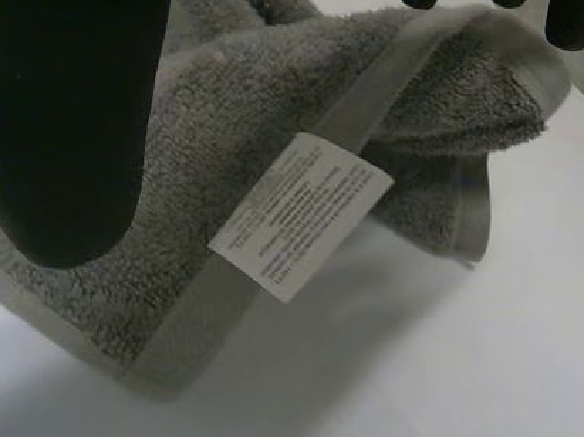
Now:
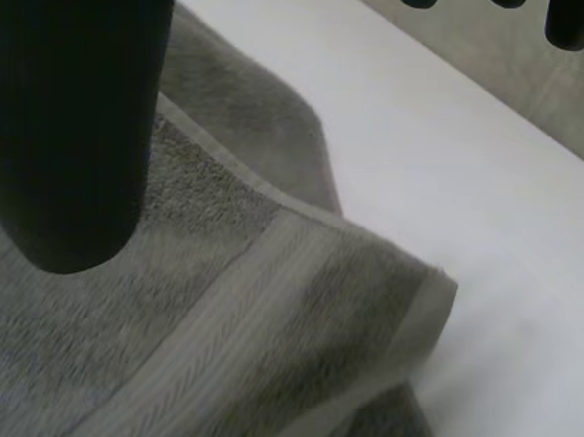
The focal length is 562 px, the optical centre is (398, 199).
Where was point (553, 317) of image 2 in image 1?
[499, 166]
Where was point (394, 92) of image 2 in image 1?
out of view
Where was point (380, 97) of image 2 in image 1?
out of view
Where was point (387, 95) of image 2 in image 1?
out of view
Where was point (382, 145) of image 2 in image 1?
out of view
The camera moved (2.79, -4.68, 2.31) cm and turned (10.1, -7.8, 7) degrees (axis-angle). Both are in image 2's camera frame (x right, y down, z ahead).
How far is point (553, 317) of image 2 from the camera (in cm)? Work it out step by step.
Match in image 1: (499, 166)
Lens distortion: small
Without the rotation = (499, 166) rotated by (-10.1, 7.8, -7) degrees = (582, 248)
Disparity in y = 248 - 317 = -69 px
Pixels from centre = 248 - 199 = 49 px
Depth = (focal length * move down - pixels from centre * move ahead) / disparity = (562 * (-4.68) - 49 * 2.31) / (-69) = (-2630.16 - 113.19) / (-69) = -2743.35 / (-69) = 39.8 cm
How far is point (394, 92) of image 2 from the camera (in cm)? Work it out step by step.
Match in image 1: out of view, so can't triangulate
Depth ~ 60.1 cm
